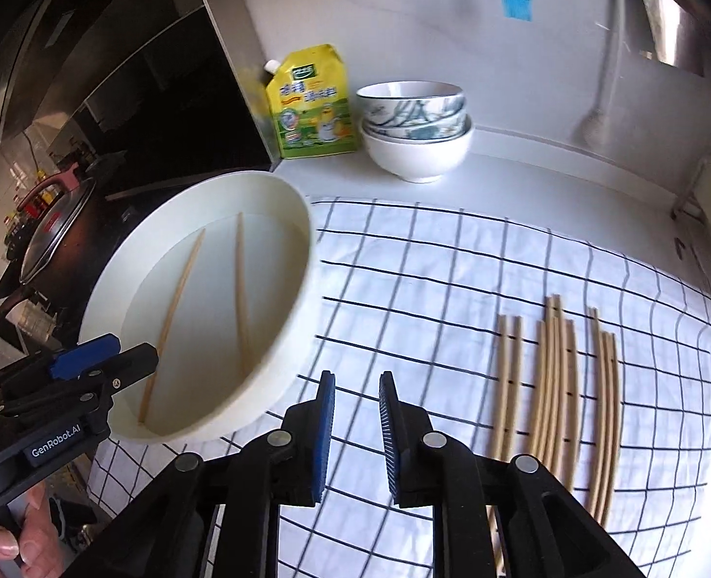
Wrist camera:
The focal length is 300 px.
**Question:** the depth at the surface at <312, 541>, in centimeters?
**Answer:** It's about 16.3cm away.

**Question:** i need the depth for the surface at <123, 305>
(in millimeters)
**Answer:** Depth: 297mm.

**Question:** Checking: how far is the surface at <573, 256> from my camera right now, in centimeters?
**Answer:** Maybe 23.7cm.

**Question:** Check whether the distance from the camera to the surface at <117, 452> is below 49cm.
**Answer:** Yes.

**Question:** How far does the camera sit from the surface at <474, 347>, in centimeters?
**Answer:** 23.0cm or so.

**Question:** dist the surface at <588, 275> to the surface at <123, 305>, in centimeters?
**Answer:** I get 53.1cm.

